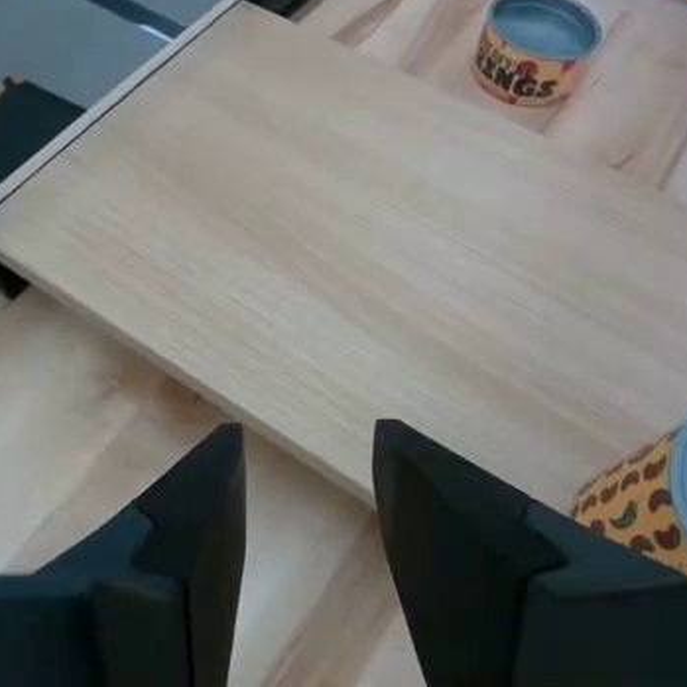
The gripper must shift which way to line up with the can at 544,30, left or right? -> Right
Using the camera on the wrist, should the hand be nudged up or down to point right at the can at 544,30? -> Up
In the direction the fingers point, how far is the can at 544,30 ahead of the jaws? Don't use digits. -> Thirty-one centimetres
